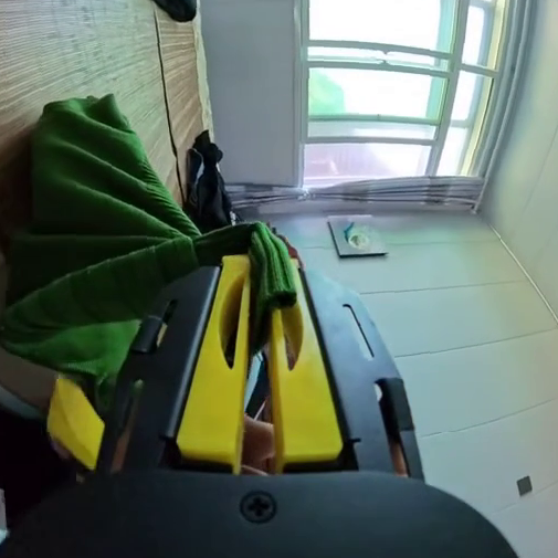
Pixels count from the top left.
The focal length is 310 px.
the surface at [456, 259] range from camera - 313 cm.
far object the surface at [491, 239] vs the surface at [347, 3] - The surface at [491, 239].
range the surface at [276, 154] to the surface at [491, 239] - 282 cm.
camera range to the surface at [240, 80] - 258 cm.
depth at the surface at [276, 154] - 317 cm.
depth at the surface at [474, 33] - 226 cm.
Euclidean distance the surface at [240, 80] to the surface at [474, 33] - 256 cm.
